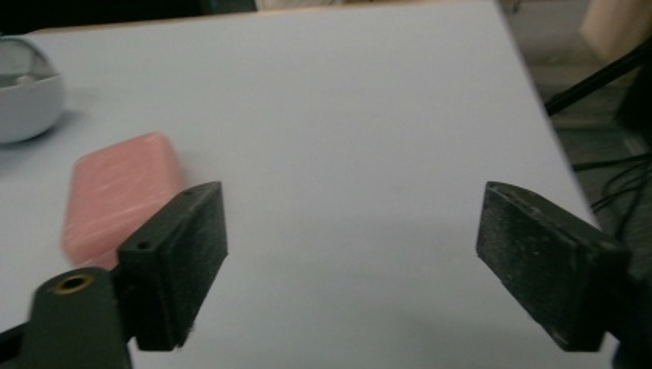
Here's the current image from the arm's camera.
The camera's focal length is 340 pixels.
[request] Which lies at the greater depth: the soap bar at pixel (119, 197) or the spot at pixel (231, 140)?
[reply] spot at pixel (231, 140)
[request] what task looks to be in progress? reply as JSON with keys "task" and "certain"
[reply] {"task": "possibly picking up the pink block on the table", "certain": false}
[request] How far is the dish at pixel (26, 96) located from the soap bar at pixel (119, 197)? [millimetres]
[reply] 173
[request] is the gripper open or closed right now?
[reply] The gripper is open, with a wide gap between its two jaws.
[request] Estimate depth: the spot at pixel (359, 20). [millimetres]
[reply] 378
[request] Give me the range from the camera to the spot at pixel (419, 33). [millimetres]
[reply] 325
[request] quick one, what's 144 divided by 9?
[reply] 144 divided by 9 is 16.
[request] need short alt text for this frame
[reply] Wrist-camera view of a white tabletop
